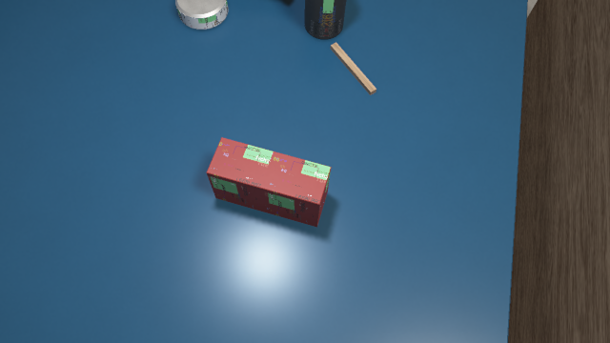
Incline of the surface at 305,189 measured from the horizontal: 0 deg
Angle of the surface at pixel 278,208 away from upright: 0 deg
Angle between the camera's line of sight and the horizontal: 64 deg
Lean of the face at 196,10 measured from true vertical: 88 deg
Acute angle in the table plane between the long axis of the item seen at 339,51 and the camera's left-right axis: 57 deg
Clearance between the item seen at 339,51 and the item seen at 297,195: 18 centimeters
